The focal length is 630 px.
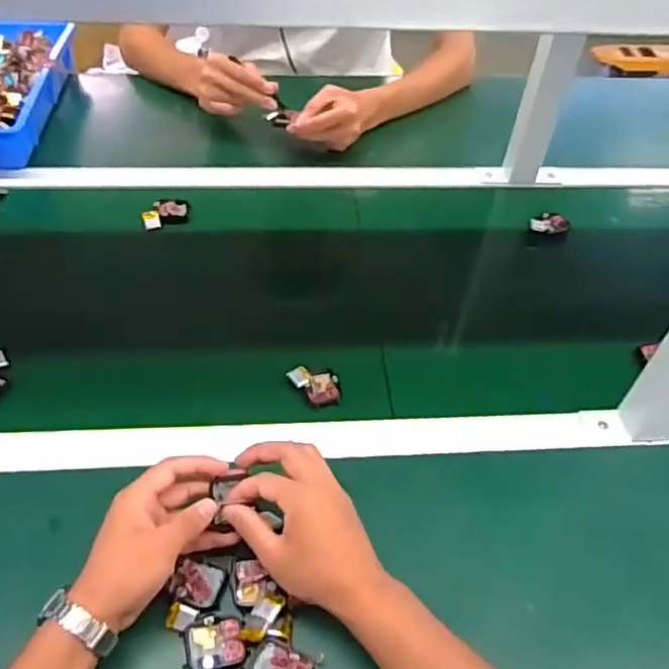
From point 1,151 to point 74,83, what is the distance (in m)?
0.27

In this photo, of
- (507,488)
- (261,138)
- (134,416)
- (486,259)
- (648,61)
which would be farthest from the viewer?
(648,61)

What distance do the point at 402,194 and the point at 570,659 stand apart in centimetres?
65.1

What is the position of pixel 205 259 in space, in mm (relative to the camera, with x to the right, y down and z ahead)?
(-274, -157, 1347)

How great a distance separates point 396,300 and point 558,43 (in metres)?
0.63

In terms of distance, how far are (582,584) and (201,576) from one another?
0.31m

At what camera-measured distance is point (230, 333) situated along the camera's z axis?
4.606ft

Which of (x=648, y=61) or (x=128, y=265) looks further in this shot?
(x=648, y=61)

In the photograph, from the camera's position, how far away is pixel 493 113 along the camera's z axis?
1.03 metres

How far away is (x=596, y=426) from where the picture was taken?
612mm

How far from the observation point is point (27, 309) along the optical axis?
1205 mm

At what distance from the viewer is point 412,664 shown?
39.7cm

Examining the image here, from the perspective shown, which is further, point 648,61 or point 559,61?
point 648,61

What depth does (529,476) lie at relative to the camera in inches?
22.24

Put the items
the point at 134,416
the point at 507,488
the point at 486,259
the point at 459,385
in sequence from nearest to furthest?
1. the point at 507,488
2. the point at 134,416
3. the point at 486,259
4. the point at 459,385

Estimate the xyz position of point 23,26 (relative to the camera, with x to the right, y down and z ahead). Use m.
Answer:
(-0.508, -0.501, 1.054)

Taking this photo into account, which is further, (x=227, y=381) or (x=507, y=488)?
(x=227, y=381)

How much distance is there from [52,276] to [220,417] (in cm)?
75.1

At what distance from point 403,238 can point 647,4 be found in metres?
0.91

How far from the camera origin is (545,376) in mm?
1181

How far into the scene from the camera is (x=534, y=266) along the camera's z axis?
3.705ft

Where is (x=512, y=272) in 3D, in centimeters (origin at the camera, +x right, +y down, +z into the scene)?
(32.2, -11.0, 115.6)

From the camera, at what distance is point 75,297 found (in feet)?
4.11
